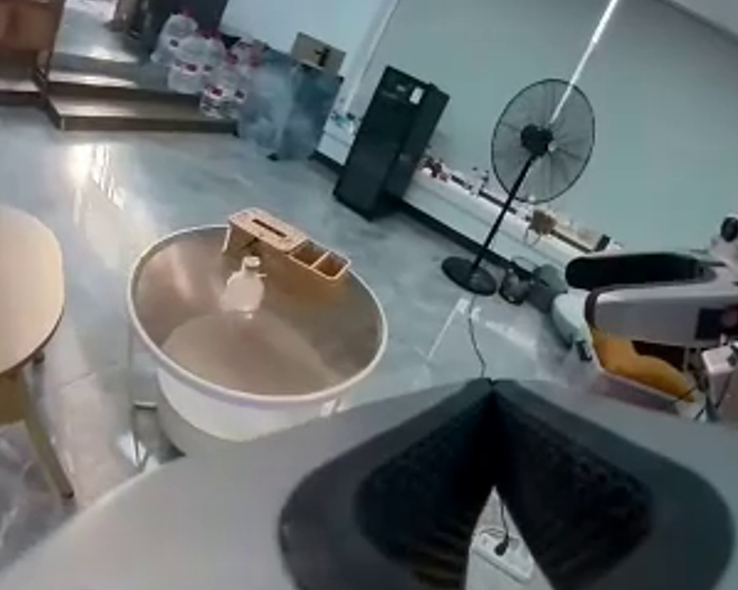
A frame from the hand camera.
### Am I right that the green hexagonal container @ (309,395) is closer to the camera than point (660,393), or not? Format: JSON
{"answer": null}

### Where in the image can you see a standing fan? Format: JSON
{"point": [539, 151]}

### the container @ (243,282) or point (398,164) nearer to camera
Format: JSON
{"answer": "container @ (243,282)"}

